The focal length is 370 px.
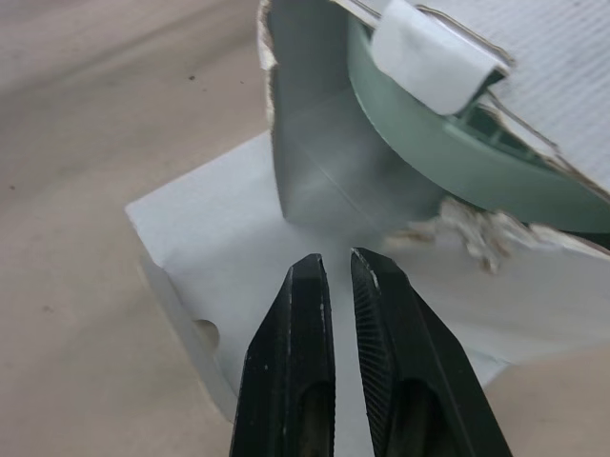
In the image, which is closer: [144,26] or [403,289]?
[403,289]

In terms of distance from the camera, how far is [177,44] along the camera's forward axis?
22.4 centimetres

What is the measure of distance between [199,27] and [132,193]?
0.405ft

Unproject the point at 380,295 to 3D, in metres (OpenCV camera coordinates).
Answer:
(0.015, 0.012, 0.072)

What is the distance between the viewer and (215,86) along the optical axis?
0.207 metres

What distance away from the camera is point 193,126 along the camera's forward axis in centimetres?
19.5

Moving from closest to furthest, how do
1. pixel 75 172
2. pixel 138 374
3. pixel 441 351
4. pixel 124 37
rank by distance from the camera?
pixel 441 351 → pixel 138 374 → pixel 75 172 → pixel 124 37

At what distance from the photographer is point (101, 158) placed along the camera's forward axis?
18.7cm

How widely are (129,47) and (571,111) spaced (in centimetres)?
23.6

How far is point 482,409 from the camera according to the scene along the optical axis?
5.6 centimetres

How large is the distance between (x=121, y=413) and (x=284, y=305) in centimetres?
10.1

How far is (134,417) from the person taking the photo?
0.133 metres

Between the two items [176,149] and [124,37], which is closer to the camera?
[176,149]

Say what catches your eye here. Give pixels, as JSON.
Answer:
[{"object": "pale green fan", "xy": [434, 147]}]

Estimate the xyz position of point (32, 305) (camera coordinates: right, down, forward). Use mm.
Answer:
(-112, 31, 153)

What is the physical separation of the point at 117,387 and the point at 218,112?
0.137m

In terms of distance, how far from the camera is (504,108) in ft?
0.259

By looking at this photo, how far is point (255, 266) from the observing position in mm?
159
